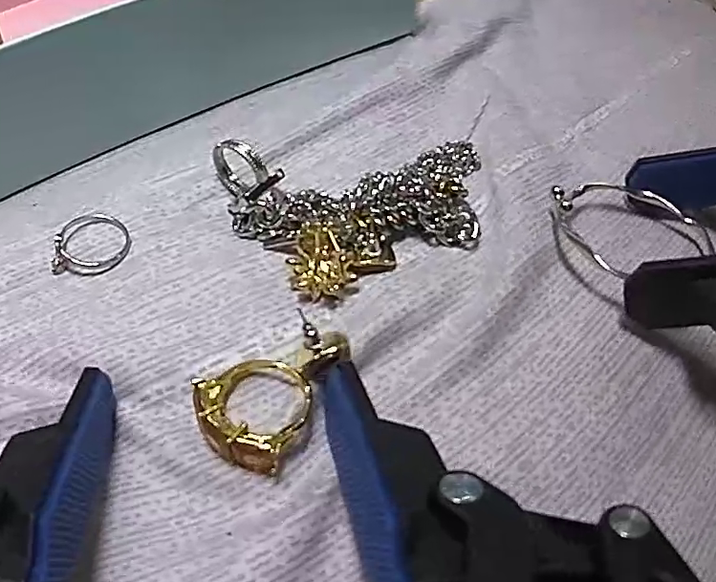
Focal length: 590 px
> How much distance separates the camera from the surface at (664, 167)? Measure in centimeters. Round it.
About 17 centimeters
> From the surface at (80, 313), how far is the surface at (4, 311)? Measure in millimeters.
About 21 millimeters
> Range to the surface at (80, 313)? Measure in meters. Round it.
About 0.13 meters
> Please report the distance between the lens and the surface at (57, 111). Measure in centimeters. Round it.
About 15 centimeters
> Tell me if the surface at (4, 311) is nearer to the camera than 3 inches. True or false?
False
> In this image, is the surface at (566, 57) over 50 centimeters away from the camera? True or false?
False
